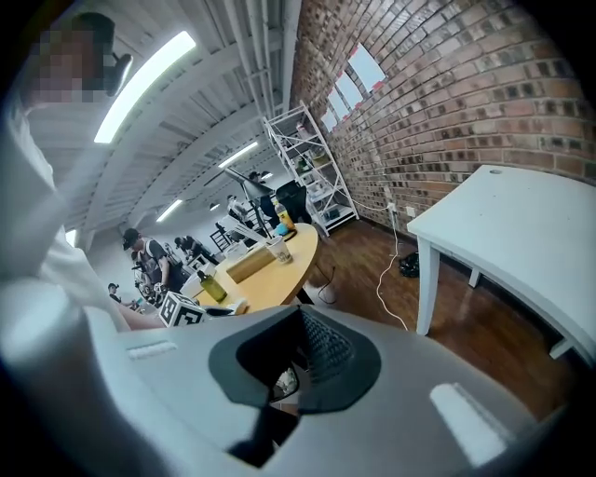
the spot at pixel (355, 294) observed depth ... 3.7 feet.
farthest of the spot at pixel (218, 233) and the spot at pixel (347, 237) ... The spot at pixel (218, 233).
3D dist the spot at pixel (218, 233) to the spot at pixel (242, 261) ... 14.4 feet.
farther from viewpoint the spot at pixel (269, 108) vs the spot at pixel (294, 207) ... The spot at pixel (269, 108).
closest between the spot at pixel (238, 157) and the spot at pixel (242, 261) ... The spot at pixel (242, 261).
